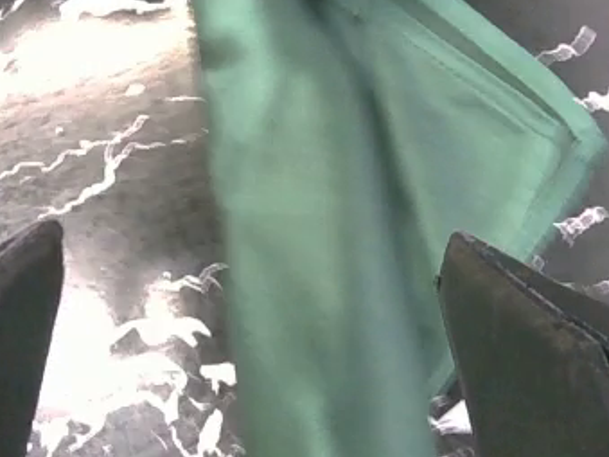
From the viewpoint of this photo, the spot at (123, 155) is 8.6 inches away.
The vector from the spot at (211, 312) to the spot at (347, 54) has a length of 3.6 inches.
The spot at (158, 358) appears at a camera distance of 8.8 inches.
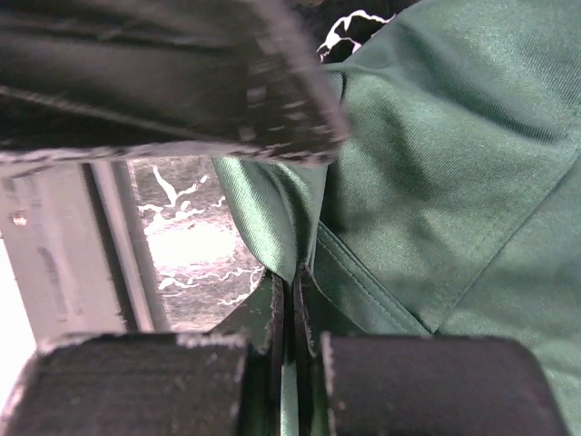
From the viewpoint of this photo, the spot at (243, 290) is 7.4 inches away.
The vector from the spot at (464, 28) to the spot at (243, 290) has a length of 5.8 inches.
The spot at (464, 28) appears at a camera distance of 4.5 inches.
